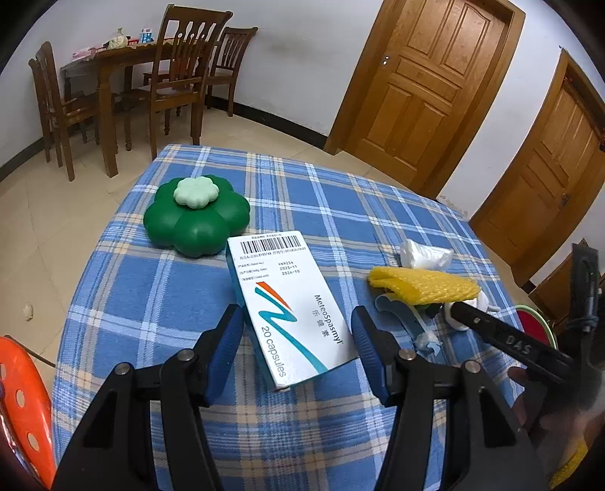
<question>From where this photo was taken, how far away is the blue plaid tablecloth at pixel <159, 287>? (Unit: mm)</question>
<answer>148 mm</answer>
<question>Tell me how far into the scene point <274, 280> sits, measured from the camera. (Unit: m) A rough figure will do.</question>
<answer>0.12 m</answer>
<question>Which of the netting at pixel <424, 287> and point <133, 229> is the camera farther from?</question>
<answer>point <133, 229></answer>
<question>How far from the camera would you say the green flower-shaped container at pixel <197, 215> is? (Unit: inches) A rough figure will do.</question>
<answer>7 in</answer>
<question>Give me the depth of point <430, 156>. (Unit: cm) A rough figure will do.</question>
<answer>157 cm</answer>
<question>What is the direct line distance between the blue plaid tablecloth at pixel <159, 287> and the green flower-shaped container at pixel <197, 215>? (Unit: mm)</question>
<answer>63 mm</answer>
